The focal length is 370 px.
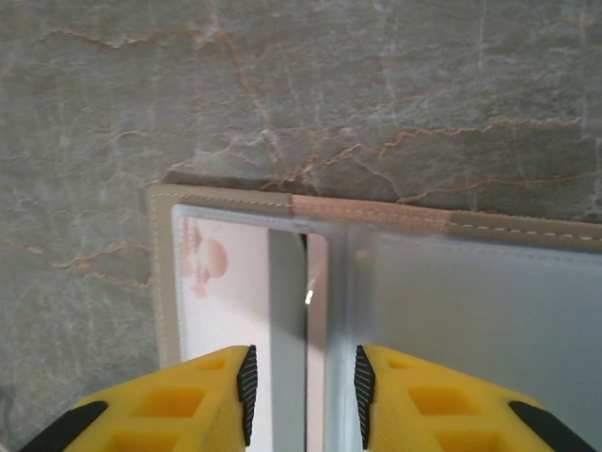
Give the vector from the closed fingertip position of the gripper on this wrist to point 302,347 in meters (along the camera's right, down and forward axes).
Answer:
(-0.001, 0.001, 0.013)

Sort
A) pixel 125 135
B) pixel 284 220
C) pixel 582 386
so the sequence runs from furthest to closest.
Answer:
pixel 125 135 → pixel 284 220 → pixel 582 386

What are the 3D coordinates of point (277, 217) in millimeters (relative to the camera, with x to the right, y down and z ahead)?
(-8, -2, 106)

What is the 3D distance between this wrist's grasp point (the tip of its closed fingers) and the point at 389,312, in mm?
25

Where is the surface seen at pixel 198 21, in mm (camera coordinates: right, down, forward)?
(-33, -63, 114)

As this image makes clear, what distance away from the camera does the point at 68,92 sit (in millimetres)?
153

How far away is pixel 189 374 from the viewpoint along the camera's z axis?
7.4cm

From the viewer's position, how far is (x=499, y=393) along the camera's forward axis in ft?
0.216

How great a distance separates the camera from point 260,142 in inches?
4.36

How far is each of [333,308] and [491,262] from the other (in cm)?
4.1

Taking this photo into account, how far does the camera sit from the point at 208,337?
12.4 cm

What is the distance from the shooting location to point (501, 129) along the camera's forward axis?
3.14 inches

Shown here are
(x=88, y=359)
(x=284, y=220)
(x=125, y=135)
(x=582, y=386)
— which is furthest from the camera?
(x=88, y=359)

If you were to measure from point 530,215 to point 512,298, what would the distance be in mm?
19

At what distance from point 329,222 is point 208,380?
0.048m

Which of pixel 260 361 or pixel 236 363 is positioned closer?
pixel 236 363

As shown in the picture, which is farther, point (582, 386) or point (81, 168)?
point (81, 168)

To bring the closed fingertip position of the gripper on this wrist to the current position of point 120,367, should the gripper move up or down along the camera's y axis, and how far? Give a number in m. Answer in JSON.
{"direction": "down", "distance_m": 0.033}

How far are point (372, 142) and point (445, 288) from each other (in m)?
0.040

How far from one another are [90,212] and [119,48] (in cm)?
7.1

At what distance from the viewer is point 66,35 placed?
0.146 m

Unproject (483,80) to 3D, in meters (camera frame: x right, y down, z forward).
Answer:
(0.039, -0.031, 0.080)

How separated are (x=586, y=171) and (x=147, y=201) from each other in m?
0.136

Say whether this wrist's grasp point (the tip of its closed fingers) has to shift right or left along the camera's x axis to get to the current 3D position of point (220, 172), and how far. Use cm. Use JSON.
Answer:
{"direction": "left", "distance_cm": 2.8}

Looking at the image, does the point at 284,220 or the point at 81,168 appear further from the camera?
the point at 81,168

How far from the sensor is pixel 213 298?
0.390ft

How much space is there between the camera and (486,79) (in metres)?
0.079
